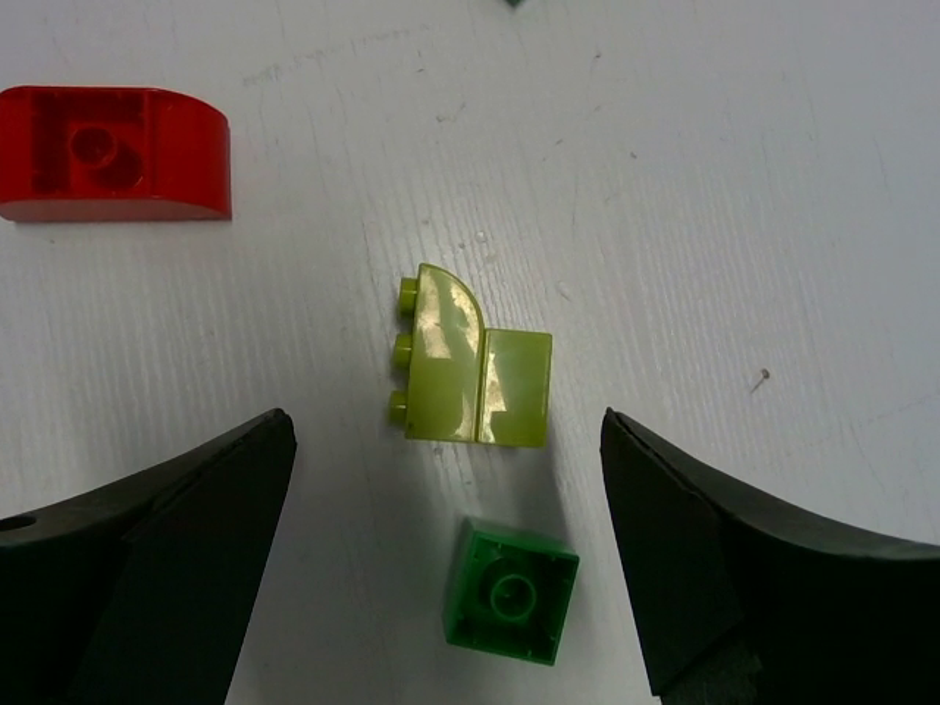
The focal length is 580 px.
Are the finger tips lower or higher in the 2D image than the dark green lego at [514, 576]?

The finger tips are higher in the 2D image.

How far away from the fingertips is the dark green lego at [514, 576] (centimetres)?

5.0 cm from the fingertips.

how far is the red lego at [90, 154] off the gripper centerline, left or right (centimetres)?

9.9 cm to the left.

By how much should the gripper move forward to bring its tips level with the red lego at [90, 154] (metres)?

About 0.060 m along the axis.

